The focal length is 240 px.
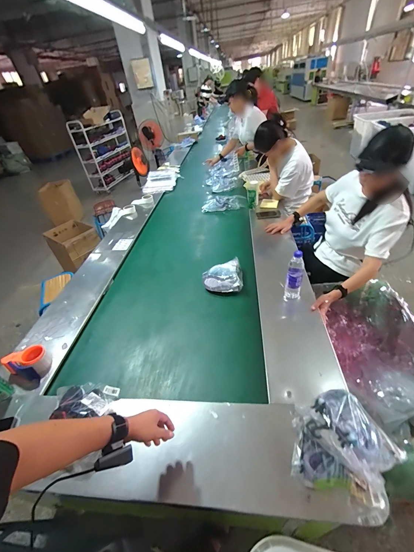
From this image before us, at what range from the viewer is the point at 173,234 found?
1.782m

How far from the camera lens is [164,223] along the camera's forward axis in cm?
188.2

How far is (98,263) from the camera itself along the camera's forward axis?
1464mm

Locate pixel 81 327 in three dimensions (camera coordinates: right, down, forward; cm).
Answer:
(-57.0, 23.2, 109.9)

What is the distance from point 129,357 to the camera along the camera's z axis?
971 millimetres

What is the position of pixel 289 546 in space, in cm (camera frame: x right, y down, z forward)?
(19.1, 63.0, 56.6)

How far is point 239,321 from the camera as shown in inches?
39.86

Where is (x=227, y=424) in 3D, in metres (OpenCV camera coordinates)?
(0.062, 0.446, 0.729)

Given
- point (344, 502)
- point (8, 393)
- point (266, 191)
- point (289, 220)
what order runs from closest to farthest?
1. point (344, 502)
2. point (8, 393)
3. point (289, 220)
4. point (266, 191)

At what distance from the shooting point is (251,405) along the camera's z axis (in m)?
0.756

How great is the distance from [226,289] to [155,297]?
374mm

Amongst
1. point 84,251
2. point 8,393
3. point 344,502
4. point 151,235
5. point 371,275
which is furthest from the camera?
point 84,251

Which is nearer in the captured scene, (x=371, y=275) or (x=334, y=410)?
(x=334, y=410)

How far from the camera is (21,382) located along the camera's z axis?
0.908m

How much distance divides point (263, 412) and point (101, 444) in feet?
1.516

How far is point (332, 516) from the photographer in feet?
1.816

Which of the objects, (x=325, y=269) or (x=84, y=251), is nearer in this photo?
(x=325, y=269)

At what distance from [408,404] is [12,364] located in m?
1.477

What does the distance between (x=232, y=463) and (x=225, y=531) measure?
25.30 inches

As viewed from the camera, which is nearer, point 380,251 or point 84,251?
point 380,251

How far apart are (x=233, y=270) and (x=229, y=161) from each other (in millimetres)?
1961

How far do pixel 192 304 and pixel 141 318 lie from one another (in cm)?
25.4

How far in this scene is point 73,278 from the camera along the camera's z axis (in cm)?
137.0
